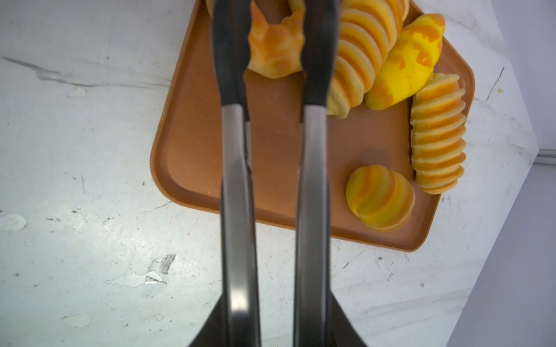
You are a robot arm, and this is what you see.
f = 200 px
How far is the tray @ x=195, y=156 displaced sideways from the gripper fingers? I need it in m. Answer: 0.065 m to the left
remaining fingertip advance to the tray @ x=195, y=156? I need it in m. Answer: 0.093 m
